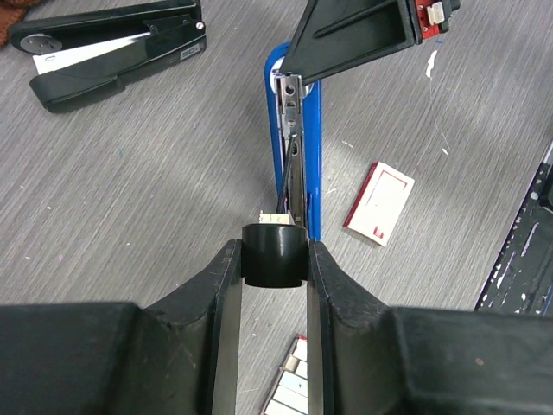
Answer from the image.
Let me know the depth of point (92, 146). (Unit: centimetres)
28.6

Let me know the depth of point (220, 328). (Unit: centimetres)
8.5

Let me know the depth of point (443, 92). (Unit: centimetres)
33.9

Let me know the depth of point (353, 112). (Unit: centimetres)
32.3

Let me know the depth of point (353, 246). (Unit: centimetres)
30.9

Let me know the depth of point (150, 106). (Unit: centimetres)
29.7

